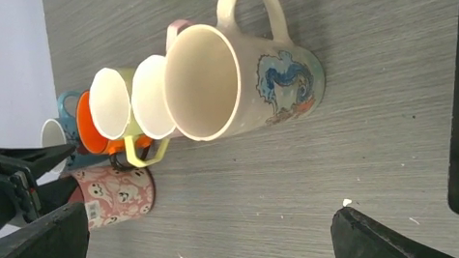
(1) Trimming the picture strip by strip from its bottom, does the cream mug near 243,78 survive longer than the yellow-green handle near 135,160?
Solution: Yes.
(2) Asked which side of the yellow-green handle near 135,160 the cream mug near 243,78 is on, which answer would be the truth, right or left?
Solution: Right.
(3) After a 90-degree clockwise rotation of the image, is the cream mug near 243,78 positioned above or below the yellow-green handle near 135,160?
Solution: Below.
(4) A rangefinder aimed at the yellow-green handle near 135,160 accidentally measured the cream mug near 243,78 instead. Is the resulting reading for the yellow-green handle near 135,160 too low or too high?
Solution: Too low.
